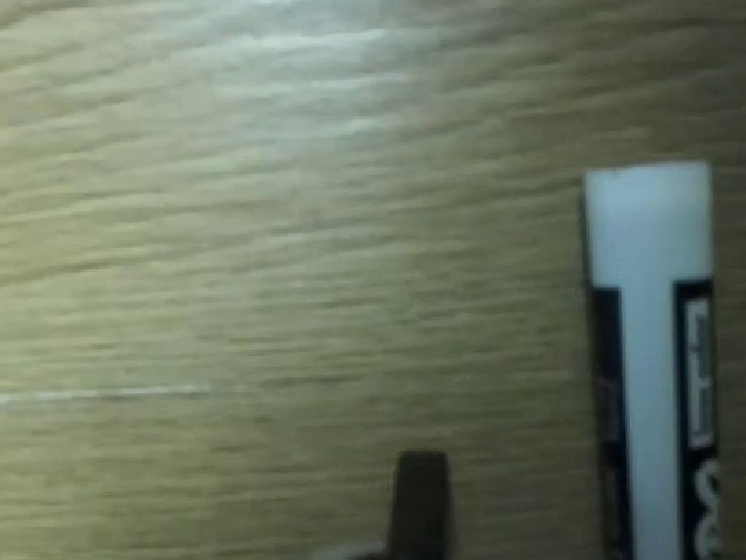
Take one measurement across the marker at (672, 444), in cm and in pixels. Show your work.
Actual size ≈ 1.9 cm
Opposite edges: (602, 449), (719, 442)
Size in pixels = √((719 − 602)² + (449 − 442)²) = 117 px
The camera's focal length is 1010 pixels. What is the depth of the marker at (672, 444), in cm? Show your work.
Depth = focal length × actual size ÷ size in pixels = 1010 × 1.9 ÷ 117 = 16.4 cm
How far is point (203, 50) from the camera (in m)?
0.163
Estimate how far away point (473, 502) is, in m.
0.180
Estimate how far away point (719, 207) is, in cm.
17.1
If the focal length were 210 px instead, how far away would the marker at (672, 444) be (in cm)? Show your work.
Depth = focal length × actual size ÷ size in pixels = 210 × 1.9 ÷ 117 = 3.4 cm
